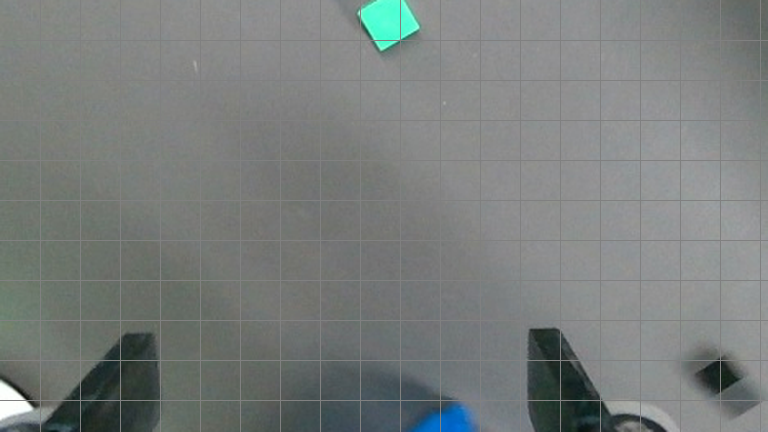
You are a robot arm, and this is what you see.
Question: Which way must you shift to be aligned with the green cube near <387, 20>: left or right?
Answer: right

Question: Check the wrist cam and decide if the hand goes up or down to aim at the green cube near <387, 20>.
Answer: up

